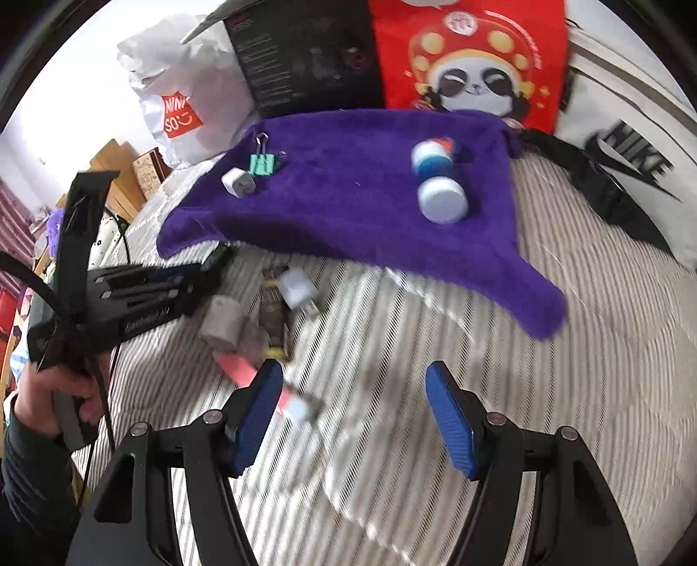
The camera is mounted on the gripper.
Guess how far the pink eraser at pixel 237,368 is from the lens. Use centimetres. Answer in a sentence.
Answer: In camera coordinates, the pink eraser at pixel 237,368 has a depth of 16.6 cm.
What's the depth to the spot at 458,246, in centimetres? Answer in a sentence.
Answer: Relative to the camera, the spot at 458,246 sits at a depth of 14.9 cm.
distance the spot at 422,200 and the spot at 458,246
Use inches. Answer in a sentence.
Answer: The distance of the spot at 422,200 from the spot at 458,246 is about 2.4 in.
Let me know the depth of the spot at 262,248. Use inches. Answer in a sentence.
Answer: In camera coordinates, the spot at 262,248 has a depth of 9.1 in.
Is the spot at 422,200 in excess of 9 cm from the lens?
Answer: Yep.
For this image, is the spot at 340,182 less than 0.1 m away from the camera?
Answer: Nope.
